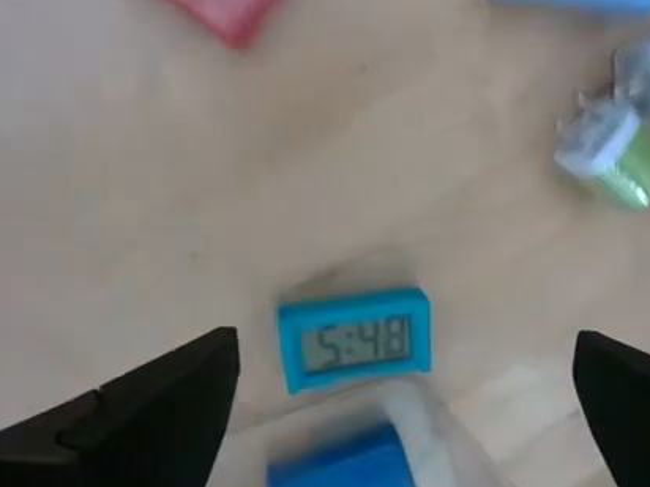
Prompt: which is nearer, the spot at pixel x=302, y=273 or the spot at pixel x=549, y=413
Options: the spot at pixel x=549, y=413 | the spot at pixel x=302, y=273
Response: the spot at pixel x=302, y=273

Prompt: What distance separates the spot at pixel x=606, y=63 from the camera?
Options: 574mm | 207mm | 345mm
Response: 207mm

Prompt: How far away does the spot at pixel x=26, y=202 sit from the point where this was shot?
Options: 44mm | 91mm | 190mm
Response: 190mm

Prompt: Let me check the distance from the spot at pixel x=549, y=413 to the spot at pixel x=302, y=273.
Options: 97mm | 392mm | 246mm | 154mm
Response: 154mm

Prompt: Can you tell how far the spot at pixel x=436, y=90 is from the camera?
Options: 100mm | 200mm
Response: 200mm

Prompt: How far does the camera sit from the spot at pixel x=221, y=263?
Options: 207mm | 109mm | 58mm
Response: 207mm

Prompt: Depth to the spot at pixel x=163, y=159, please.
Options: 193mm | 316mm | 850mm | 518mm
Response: 193mm

